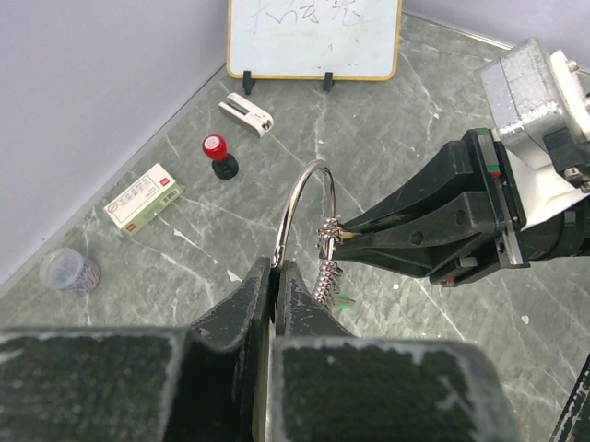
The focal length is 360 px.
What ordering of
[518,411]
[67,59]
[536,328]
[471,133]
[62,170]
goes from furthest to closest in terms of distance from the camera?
[62,170]
[67,59]
[536,328]
[518,411]
[471,133]

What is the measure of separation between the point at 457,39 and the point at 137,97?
58.4cm

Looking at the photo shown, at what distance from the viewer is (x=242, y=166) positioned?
60.2 centimetres

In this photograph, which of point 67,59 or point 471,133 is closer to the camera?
point 471,133

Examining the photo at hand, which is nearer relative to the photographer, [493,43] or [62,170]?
[62,170]

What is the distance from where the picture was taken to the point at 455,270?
0.229 m

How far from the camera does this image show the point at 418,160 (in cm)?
56.0

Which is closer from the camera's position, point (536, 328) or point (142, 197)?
point (536, 328)

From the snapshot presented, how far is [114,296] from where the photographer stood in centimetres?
53.3

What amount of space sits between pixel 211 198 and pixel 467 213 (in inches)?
18.10

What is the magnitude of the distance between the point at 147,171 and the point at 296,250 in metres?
0.271

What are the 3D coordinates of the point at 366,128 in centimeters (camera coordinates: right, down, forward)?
(12.0, -15.8, 60.0)

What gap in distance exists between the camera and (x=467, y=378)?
0.036 meters

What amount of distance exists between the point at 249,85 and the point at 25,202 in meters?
0.408

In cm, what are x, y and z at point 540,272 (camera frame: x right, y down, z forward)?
(32.1, 6.3, 46.5)

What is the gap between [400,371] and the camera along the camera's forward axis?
0.037 m

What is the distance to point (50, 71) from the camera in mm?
486

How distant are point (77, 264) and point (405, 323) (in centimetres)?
45.8

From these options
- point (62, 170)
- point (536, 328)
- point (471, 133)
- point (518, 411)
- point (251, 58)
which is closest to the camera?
point (471, 133)

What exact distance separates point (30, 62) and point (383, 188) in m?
0.509

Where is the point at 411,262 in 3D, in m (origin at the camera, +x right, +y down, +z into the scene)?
(0.083, 0.028, 0.253)

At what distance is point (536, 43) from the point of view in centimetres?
14.3

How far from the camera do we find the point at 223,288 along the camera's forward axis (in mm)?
515
